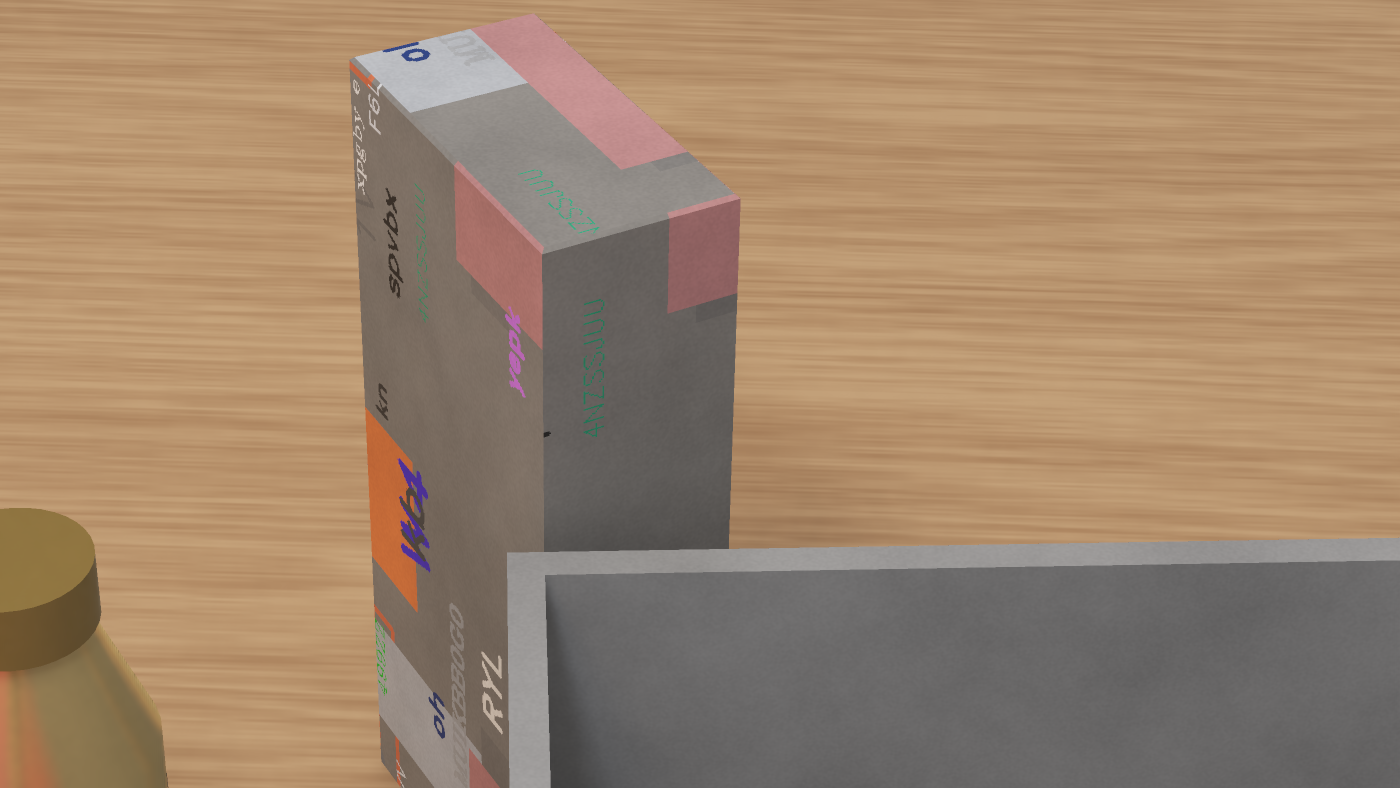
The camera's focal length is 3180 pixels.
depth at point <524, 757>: 54 cm
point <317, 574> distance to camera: 77 cm
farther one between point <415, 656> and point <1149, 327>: Point <1149, 327>
